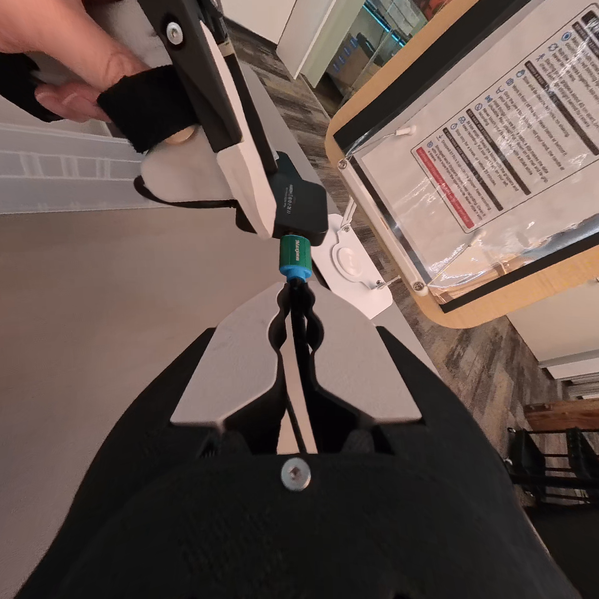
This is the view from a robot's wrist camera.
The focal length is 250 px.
In this photo, of point (276,241) and point (294,7), the more distant one is point (294,7).
In this photo, of point (200,80) and point (92,270), the more distant one is point (92,270).
In this photo, of point (360,227) and point (521,296), the more distant one is point (360,227).
From the viewpoint of this photo, point (507,416) is 213.1 cm away.
The distance of point (507,416) from point (360,227) is about 202.8 cm.
Going straight from point (200,80) to point (92,270) covers 23.0 cm.
